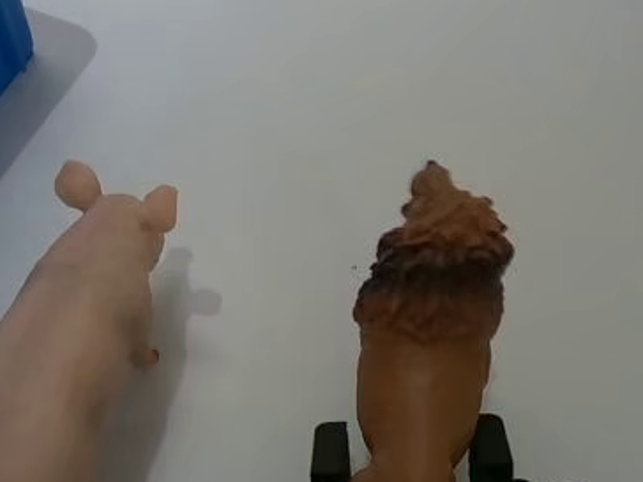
Quick one: how much further out is the spot at 536,221 than the spot at 389,399? Report lengths in meters. Roughly is fine. Digits only.
0.09

Quick one: how much further out is the spot at 511,82 than the spot at 345,193? Report lengths in meters. Roughly is fine. Digits only.
0.04

Quick one: how much further out is the spot at 620,78 than the spot at 53,362? Report lengths in meters. Roughly is fine. Digits only.
0.14

Please tell me the depth of the spot at 354,285 as seen from the camera. Report lengths in meters. Roughly is fine. Digits only.
0.22

I want to know how far the spot at 511,82 is from the spot at 345,193. Report lengths in meters. Roughly is fine. Digits only.
0.09

